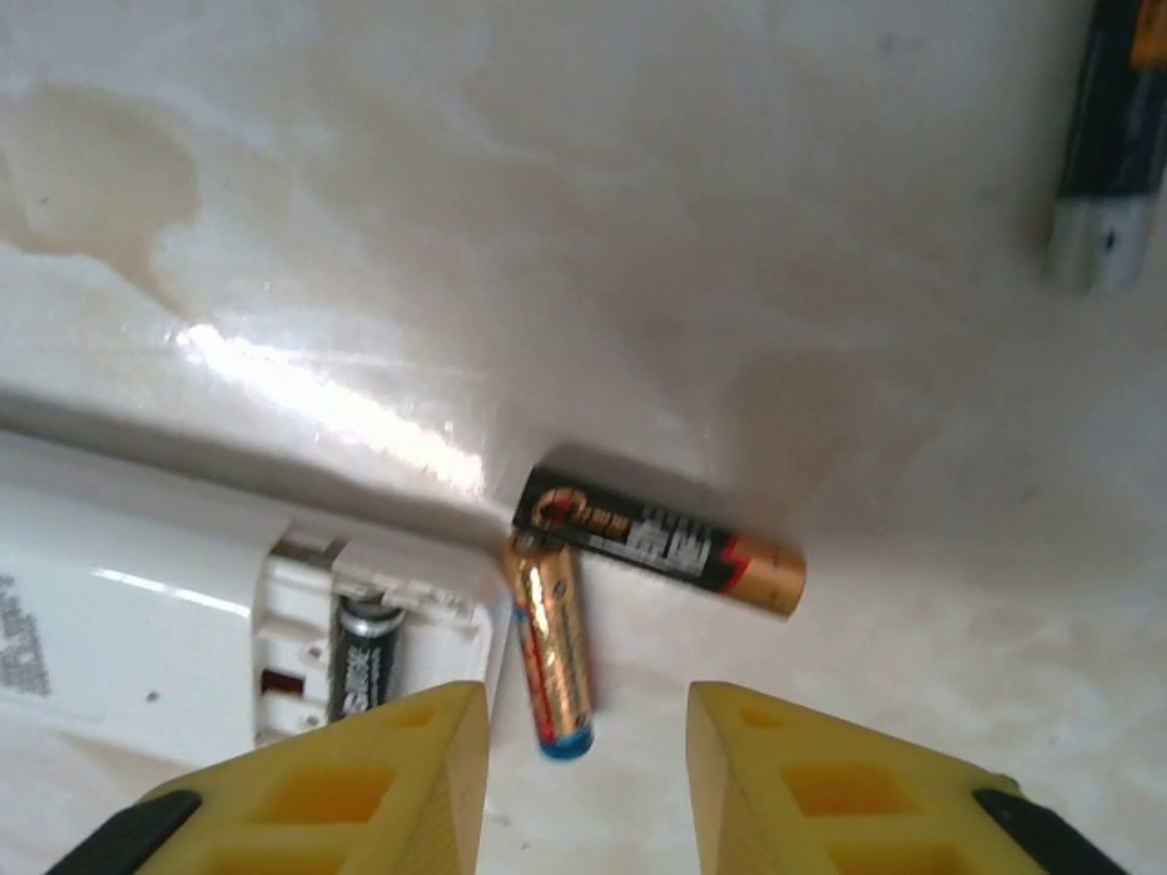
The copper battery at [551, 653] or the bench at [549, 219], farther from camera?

copper battery

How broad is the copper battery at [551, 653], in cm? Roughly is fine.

1

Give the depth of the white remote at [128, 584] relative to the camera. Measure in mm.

107

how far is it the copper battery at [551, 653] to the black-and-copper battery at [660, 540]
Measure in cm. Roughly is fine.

3

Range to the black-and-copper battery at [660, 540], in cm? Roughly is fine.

10

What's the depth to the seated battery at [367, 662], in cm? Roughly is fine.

11

